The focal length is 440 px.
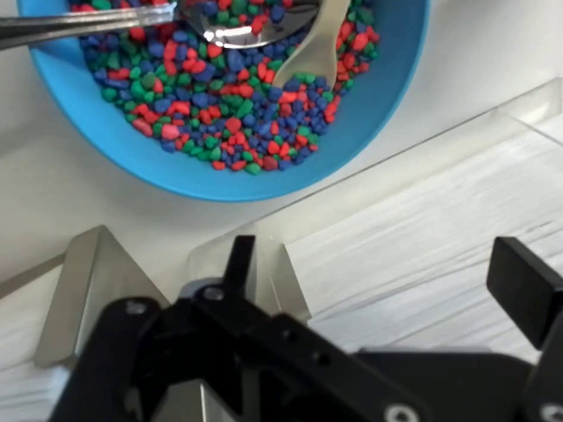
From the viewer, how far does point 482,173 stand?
0.31 meters

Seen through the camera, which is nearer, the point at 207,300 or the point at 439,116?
the point at 207,300

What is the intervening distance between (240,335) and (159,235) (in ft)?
0.76

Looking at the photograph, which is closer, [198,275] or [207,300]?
[207,300]

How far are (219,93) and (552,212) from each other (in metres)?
0.21

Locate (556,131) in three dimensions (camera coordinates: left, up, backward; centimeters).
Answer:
(-20.3, 5.9, -31.8)

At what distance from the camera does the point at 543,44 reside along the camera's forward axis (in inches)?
11.75

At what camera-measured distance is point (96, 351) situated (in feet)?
0.31

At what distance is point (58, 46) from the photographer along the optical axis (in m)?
0.19

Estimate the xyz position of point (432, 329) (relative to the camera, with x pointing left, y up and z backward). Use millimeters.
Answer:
(-79, -62, -227)

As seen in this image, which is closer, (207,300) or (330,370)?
(330,370)

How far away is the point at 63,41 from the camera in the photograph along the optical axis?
0.19 m

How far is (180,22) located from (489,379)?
198 millimetres

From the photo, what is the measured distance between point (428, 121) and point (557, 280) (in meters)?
0.20

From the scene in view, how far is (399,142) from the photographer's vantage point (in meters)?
0.31

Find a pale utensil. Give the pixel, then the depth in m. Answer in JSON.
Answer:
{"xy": [322, 46], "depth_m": 0.229}

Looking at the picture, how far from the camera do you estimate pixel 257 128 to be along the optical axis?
244 millimetres

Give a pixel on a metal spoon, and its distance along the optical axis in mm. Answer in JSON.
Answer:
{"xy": [226, 40], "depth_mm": 220}

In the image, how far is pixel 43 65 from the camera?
182 millimetres
